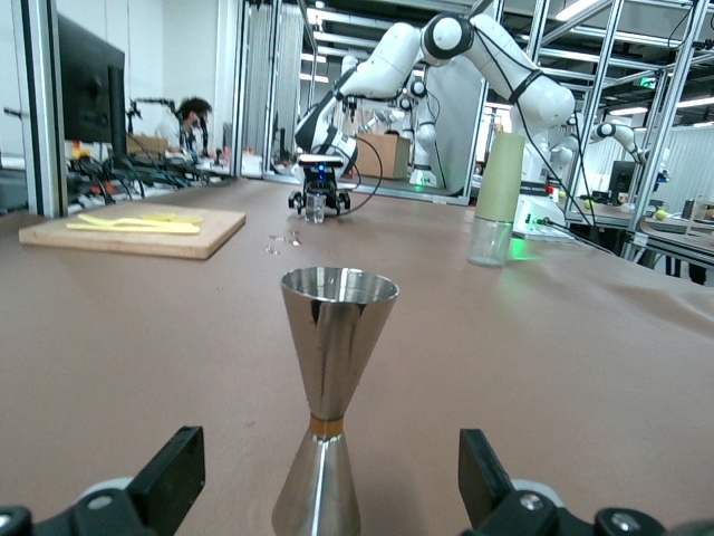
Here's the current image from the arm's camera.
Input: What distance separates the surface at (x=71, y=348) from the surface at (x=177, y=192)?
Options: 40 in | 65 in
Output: 40 in
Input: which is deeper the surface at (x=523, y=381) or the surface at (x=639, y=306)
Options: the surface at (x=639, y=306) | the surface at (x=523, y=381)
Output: the surface at (x=639, y=306)
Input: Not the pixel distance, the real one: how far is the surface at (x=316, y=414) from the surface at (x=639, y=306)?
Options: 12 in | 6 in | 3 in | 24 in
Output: 24 in
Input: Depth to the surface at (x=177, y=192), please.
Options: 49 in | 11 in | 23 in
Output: 49 in
